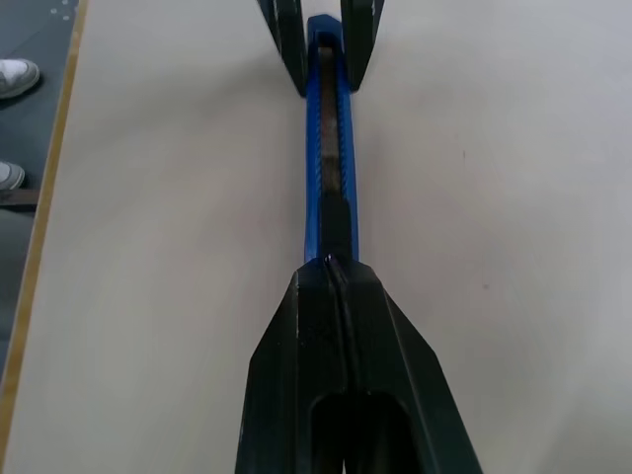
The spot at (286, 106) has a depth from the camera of 149 mm.
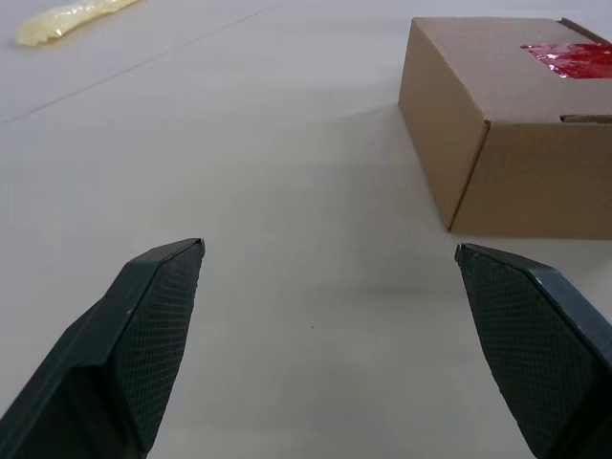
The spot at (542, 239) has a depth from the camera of 192 mm.
